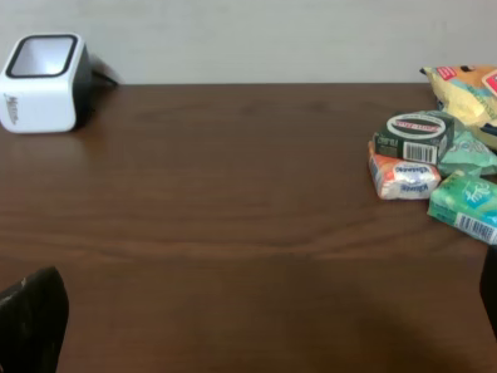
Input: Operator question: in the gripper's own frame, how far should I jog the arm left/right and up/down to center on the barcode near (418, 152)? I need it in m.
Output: 0.146 metres right; 0.095 metres down
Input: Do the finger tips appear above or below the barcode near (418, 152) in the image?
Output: below
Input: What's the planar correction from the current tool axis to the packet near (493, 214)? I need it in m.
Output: 0.184 metres right; 0.113 metres down
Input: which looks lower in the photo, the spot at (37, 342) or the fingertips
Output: the spot at (37, 342)
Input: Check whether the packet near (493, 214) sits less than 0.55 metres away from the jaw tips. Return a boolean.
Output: true
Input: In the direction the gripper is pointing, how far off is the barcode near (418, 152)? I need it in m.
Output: 0.276 metres
